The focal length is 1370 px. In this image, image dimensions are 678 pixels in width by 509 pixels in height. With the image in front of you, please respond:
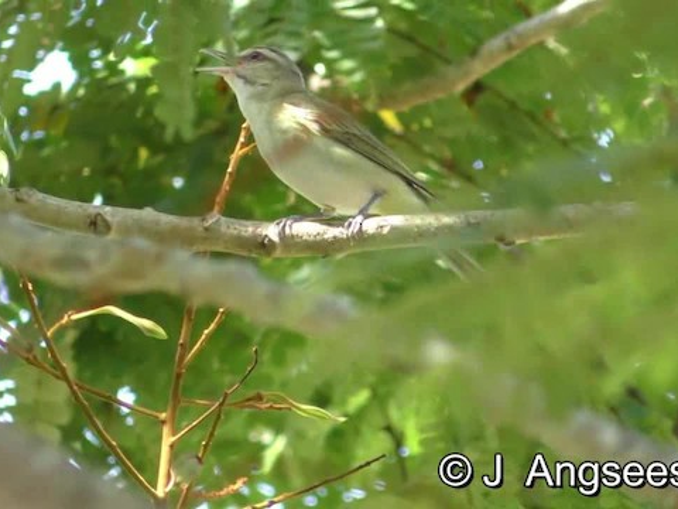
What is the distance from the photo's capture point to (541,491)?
471cm

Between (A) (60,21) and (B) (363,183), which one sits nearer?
(A) (60,21)

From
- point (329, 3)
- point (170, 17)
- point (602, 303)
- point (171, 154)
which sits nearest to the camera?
point (602, 303)

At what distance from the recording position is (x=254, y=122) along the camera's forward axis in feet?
22.1

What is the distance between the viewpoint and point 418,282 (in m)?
1.99

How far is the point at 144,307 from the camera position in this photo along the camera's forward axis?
614 cm

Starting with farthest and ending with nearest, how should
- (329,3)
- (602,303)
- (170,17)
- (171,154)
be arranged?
(171,154) > (329,3) > (170,17) > (602,303)

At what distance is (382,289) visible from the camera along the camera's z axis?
9.17ft

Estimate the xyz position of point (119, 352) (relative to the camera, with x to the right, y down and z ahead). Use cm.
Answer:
(-97, 43, 603)

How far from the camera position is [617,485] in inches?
151

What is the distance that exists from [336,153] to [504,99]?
946mm

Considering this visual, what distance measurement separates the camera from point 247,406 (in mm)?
3885

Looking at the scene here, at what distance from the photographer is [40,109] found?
22.2 ft

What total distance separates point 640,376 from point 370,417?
4.36 metres

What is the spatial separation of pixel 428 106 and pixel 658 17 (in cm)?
539

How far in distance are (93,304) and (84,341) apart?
1.73ft

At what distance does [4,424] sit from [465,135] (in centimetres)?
551

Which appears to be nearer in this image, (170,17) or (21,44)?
(170,17)

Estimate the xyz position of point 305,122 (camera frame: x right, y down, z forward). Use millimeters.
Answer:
(-167, -666, 6916)

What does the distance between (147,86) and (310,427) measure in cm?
187

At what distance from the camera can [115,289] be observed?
6.82 ft

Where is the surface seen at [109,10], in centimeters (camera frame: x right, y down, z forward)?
(-83, -88, 494)
